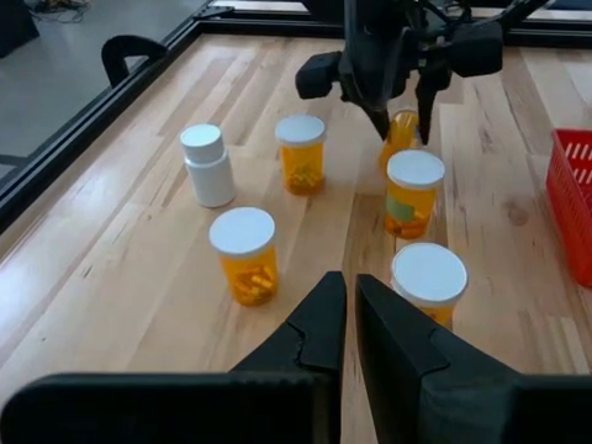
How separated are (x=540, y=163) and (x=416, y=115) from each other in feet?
0.492

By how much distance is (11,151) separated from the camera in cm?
214.8

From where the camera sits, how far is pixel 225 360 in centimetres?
27.9

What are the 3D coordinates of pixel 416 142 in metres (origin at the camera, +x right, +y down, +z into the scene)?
(0.124, -0.082, 0.407)

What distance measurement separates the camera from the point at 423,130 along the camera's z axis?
1.278ft

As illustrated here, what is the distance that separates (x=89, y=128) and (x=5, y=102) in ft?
8.672

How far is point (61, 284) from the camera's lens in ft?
1.108

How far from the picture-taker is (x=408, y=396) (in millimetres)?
60

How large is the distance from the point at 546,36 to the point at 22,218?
0.749m

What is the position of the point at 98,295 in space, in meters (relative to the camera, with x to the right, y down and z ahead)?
(-0.158, 0.059, 0.327)

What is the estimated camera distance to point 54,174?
1.443 ft

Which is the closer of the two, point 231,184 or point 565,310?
point 565,310

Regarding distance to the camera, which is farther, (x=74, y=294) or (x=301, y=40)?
(x=301, y=40)

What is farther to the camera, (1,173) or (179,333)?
(1,173)

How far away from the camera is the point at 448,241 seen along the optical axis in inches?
13.45

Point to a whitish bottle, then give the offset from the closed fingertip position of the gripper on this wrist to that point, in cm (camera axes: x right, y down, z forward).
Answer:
(210, 163), offset (-9.2, -7.2, 25.1)

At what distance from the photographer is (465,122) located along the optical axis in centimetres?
47.3

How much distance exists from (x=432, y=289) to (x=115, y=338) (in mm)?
228
